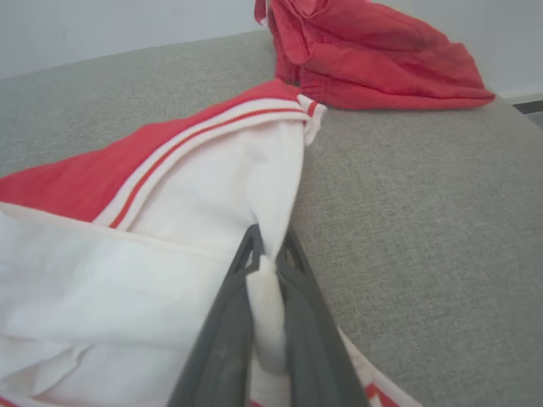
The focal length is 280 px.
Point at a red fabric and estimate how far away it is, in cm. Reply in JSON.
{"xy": [368, 60], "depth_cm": 18.6}
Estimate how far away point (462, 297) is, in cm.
12.1
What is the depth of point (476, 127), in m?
0.19
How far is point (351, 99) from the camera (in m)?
0.20
